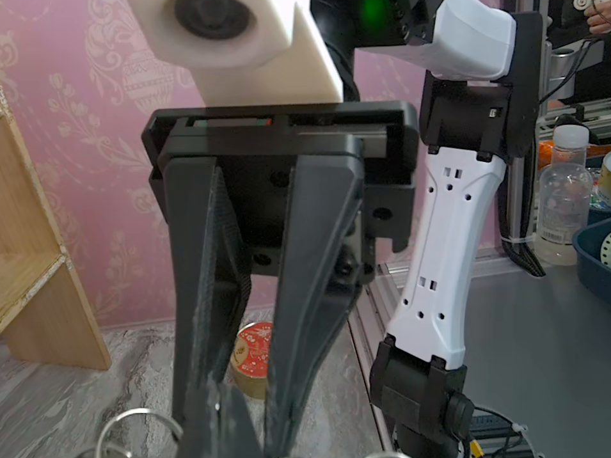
So how far away from us is the spot at pixel (40, 427) in this picture? Reply in plain English.
=> Measured from the camera, the spot at pixel (40, 427) is 61.2 centimeters away.
Which is nearer to us in this shot, the spot at pixel (525, 363) or the spot at pixel (178, 54)? Reply in plain English.
=> In this photo, of the spot at pixel (525, 363) and the spot at pixel (178, 54), the one closer to the camera is the spot at pixel (178, 54).
Need depth of the spot at pixel (153, 178) from the camera. Reply in plain English.
=> Along the camera's viewing axis, the spot at pixel (153, 178) is 15.5 centimeters out.
Depth of the spot at pixel (547, 160) from the viewer? Reply in plain English.
=> Relative to the camera, the spot at pixel (547, 160) sits at a depth of 74.2 centimeters.
Work out how far the spot at pixel (525, 363) is from the spot at pixel (547, 160). Reply in plain English.
=> The real-world distance between the spot at pixel (525, 363) and the spot at pixel (547, 160) is approximately 29.0 centimeters.
What's the length of the vector from the spot at pixel (40, 427) to the spot at pixel (512, 423)? Reply in plain English.
=> The spot at pixel (512, 423) lies at a distance from the spot at pixel (40, 427) of about 61.9 centimeters.
